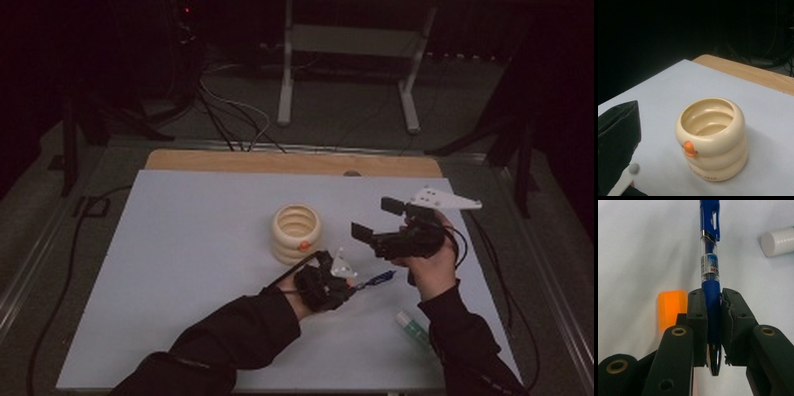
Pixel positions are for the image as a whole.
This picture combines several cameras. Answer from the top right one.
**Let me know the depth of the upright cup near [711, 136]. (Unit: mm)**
about 222 millimeters

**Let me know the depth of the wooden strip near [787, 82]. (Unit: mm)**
about 475 millimeters

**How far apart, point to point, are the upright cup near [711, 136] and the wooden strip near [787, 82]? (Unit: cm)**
about 34.1 centimeters

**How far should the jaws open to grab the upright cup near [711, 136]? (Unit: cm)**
about 8.8 centimeters

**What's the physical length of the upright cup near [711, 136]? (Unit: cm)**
about 12.7 centimeters

